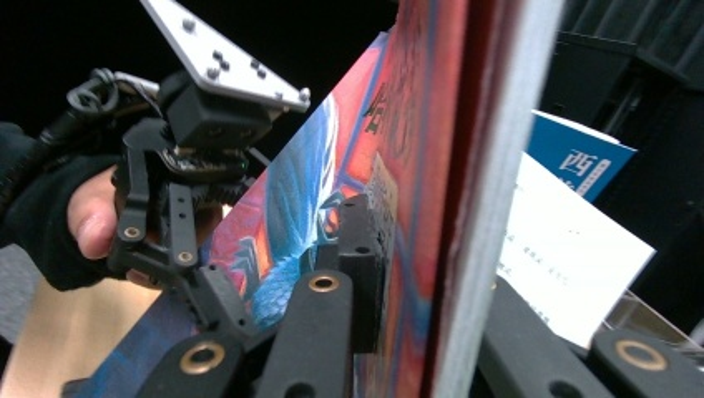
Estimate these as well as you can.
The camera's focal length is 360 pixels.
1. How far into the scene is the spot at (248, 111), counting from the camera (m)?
Roughly 0.180 m from the viewpoint.
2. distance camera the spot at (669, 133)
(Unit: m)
The spot at (669, 133) sits about 1.514 m away.
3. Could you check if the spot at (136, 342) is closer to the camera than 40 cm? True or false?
True.
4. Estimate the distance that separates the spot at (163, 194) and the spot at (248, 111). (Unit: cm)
Estimated: 5.8 cm.
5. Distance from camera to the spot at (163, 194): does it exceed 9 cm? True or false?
True.
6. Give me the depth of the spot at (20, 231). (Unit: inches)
I'd estimate 8.1 in.
